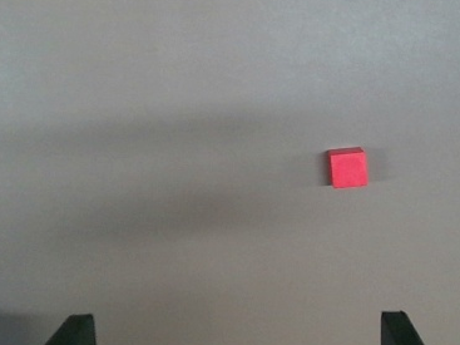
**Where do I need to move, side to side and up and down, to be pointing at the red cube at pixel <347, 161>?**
0.093 meters to the right, 0.003 meters up.

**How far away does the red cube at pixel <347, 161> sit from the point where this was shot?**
0.500 meters.

